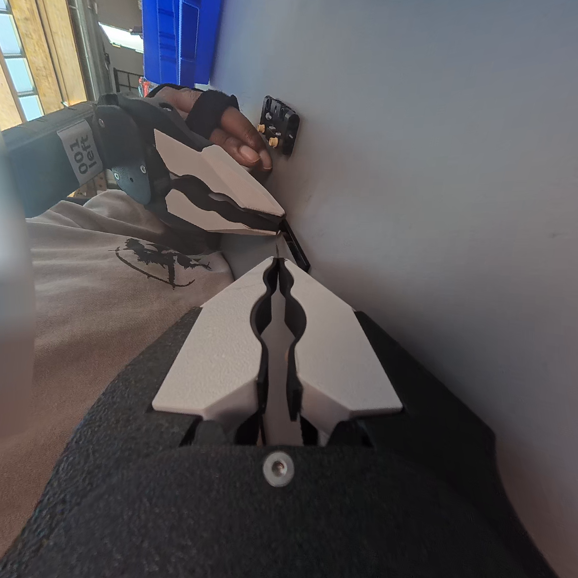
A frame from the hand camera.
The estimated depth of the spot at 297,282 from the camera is 4 in.
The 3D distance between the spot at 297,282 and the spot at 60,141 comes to 8 in.
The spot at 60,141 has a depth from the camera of 7 in.
